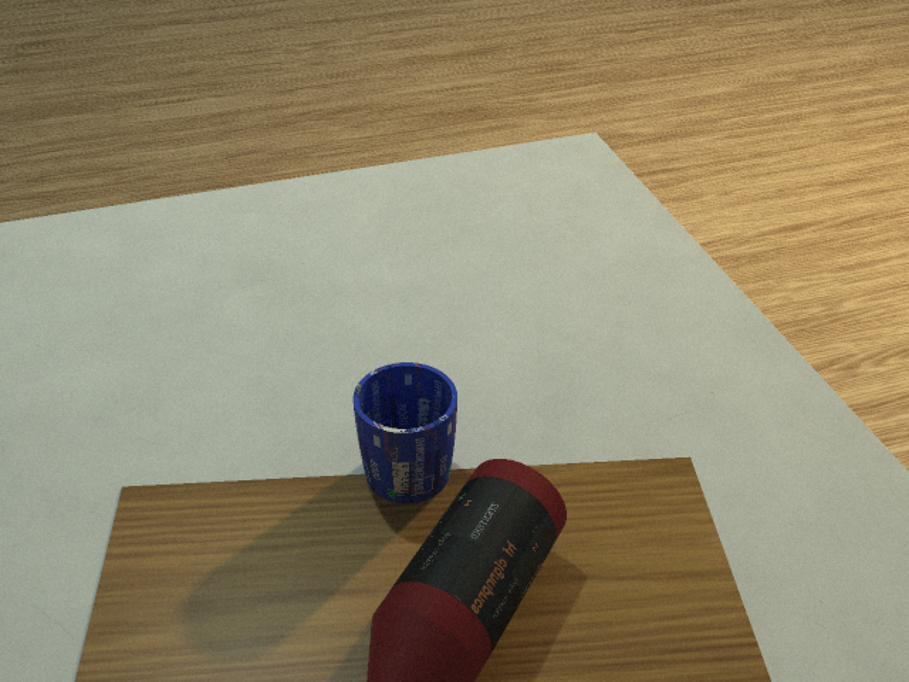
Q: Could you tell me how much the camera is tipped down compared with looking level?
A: 39 deg
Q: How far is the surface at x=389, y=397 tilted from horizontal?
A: 87 deg
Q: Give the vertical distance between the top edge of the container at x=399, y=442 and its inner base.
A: 5.6cm
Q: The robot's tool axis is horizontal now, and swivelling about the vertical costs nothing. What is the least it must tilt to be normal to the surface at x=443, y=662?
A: 36 deg
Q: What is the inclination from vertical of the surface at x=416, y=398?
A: 3 deg
